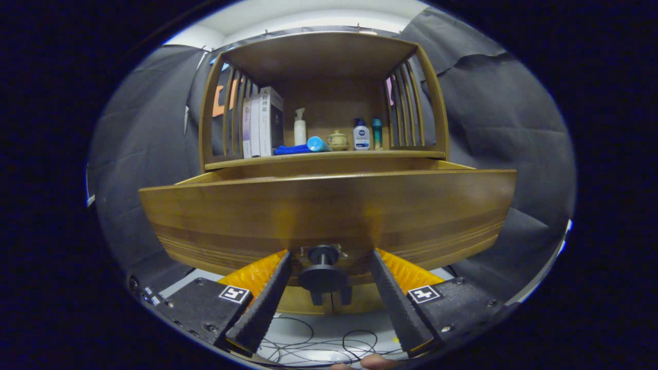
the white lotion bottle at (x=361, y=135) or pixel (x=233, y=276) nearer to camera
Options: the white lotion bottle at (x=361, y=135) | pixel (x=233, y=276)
pixel (x=233, y=276)
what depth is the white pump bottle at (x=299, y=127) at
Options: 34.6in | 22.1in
22.1in
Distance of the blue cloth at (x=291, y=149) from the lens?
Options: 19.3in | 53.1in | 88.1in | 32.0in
19.3in
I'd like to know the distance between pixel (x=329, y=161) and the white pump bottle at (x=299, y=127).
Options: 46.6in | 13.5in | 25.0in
13.5in
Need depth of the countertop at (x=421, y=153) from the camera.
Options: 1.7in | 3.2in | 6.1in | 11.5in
11.5in
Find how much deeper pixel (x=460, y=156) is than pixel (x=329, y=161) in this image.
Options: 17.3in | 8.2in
17.3in
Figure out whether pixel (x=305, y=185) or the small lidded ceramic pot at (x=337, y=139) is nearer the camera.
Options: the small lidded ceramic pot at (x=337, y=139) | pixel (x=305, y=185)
pixel (x=305, y=185)
